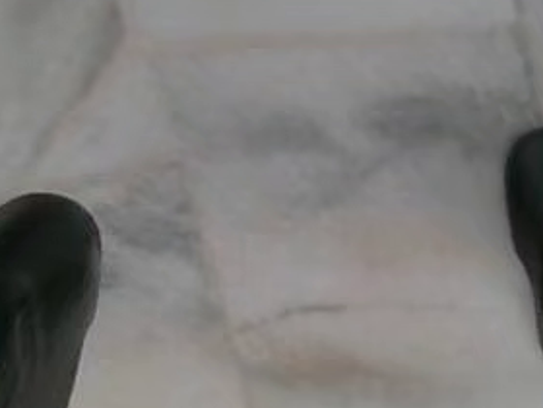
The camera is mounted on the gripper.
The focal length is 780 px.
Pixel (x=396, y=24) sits 584 mm from the camera.
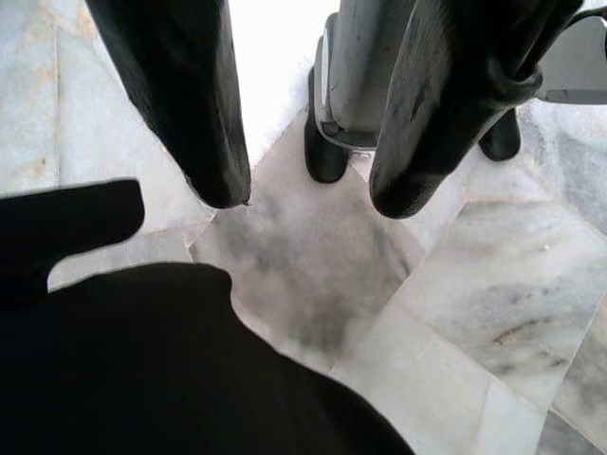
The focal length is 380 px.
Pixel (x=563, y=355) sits 661 mm from the camera.
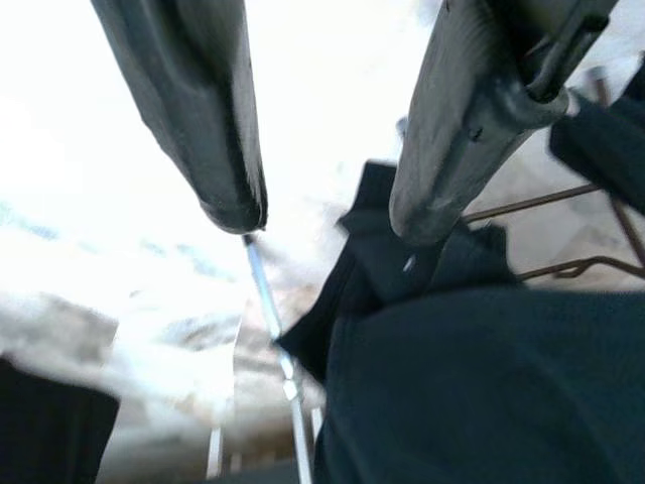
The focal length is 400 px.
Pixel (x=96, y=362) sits 1232 mm from the camera.
